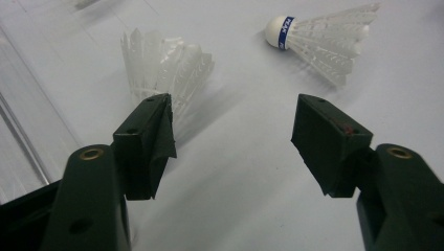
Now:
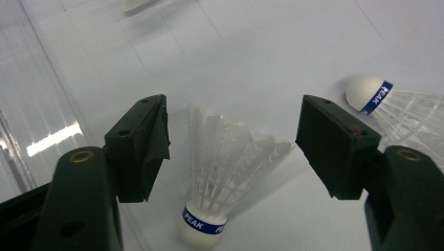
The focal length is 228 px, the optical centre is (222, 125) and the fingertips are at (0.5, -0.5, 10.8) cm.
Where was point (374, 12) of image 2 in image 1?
out of view
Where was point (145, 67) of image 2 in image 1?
[95, 42]
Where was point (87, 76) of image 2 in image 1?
[46, 55]
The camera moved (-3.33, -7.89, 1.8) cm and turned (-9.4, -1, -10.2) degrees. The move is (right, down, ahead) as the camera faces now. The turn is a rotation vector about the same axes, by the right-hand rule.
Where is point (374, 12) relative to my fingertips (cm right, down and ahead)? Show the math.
In image 1: out of view, so can't triangulate
Estimated depth ≈ 19.3 cm
Right of the camera ≈ 13.0 cm
Down from the camera ≈ -9.8 cm
Offset = (right, down, depth) - fingertips = (13.0, -9.8, 19.3) - (0.5, -0.5, 10.8) = (12.5, -9.3, 8.5) cm
Would the fingertips close on that exact spot? no
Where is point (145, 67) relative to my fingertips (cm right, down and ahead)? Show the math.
In image 1: (95, 42)
Lens distortion: small
With the camera's turn undone = (95, 42) rotated by (9.4, 1, 10.2) degrees = (111, -26)
Parallax in y = -26 - 67 = -93 px
Pixels from centre = -26 - 125 = -151 px
Depth = (focal length × move down - pixels from centre × move ahead) / parallax = (228 × (-7.89) - (-151) × 1.8) / (-93) = (-1798.92 - (-271.8)) / (-93) = -1527.12 / (-93) = 16.4 cm
Right of the camera = (x - centre x) × depth / focal length = (145 - 222) × 16.4 / 228 = -5.5 cm
Down from the camera = (y - centre y) × depth / focal length = (67 - 125) × 16.4 / 228 = -4.2 cm
Offset = (right, down, depth) - fingertips = (-5.5, -4.2, 16.4) - (0.5, -0.5, 10.8) = (-6.0, -3.7, 5.6) cm
Would the fingertips close on that exact spot? no
